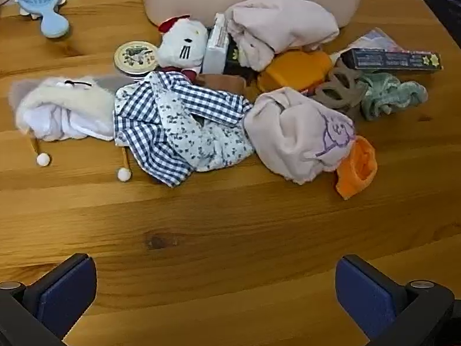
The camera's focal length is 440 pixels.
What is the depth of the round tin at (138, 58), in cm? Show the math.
Actual size ≈ 4.9 cm
Edges: (113, 58), (157, 58)
Size in pixels = 157 − 113 = 44 px
Distance from the camera = focal length × actual size / size in pixels = 440 × 4.9 / 44 = 49.0 cm
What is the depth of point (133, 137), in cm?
39.2
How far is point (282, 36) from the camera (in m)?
0.445
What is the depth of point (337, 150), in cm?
41.1
